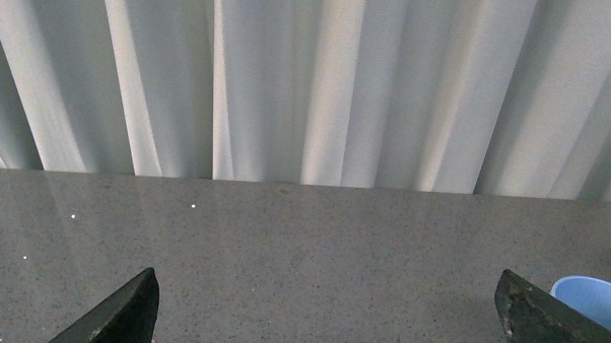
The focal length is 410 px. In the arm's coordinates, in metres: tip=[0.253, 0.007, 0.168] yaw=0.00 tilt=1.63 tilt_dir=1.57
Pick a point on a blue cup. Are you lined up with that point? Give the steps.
Blue cup: at (587, 294)
Where the gripper would land if lowered straight down: below the image
Offset right in the image ~ 0.263 m
Offset up in the image ~ 0.195 m
Image right, in the arm's axes = (cos(yaw), sin(yaw)) = (cos(0.00), sin(0.00)) = (1.000, 0.000)
Image up, in the arm's axes = (-sin(yaw), cos(yaw)) = (0.000, 1.000)
Move = offset right * image right + offset up * image up = 0.263 * (1.000, 0.000) + 0.195 * (0.000, 1.000) = (0.263, 0.195) m
Target = tip + move = (0.253, 0.007) + (0.263, 0.195) = (0.516, 0.202) m
Distance to move = sqrt(0.263**2 + 0.195**2) = 0.327 m
Lined up (within 0.02 m)? 0.327 >= 0.02, so no
